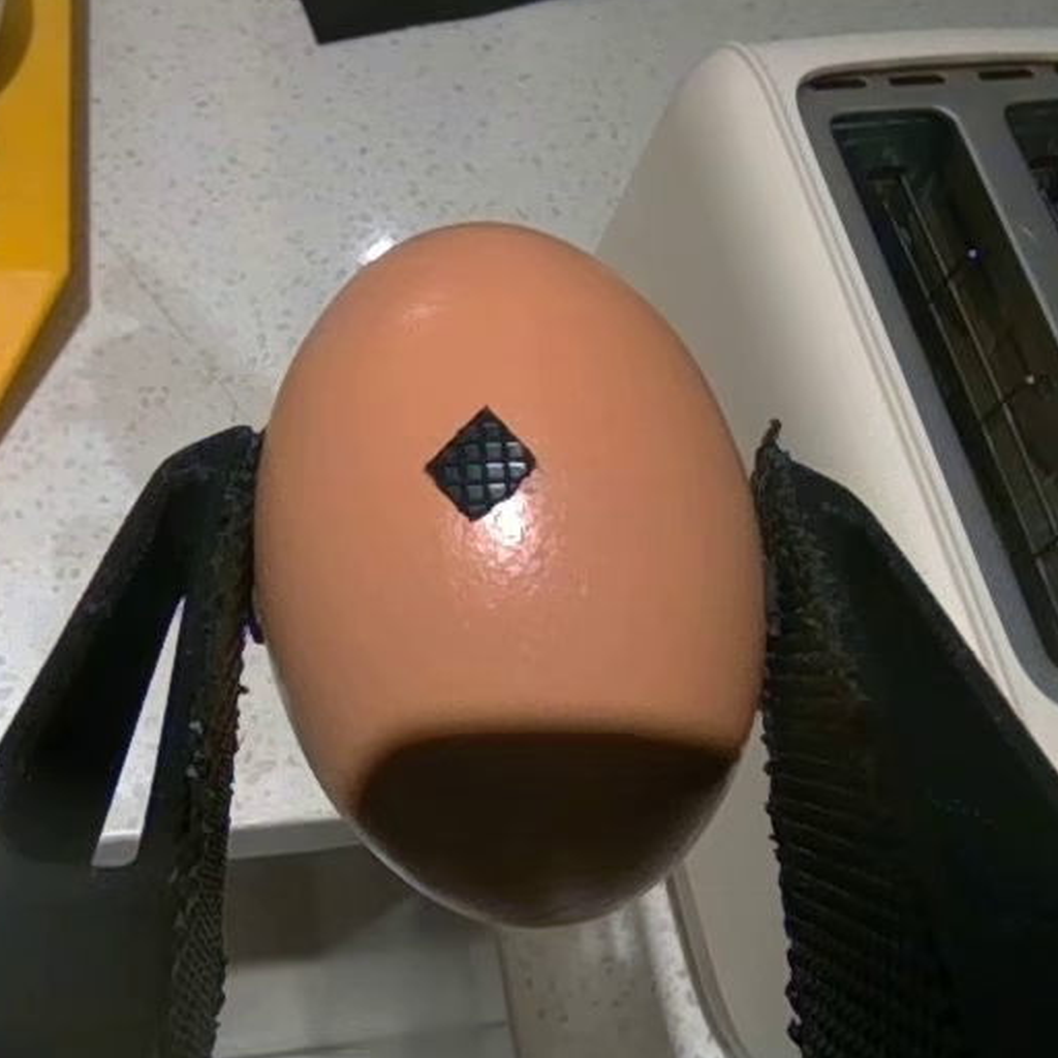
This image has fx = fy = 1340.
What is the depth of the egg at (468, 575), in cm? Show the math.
Actual size ≈ 4.4 cm
Edge pixels: (255, 575), (763, 575)
Size in the image = 763 − 255 = 508 px
Depth = focal length × actual size / size in the image = 1340 × 4.4 / 508 = 11.6 cm
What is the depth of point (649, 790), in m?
0.110
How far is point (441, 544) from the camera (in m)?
0.108
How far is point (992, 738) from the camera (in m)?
0.093
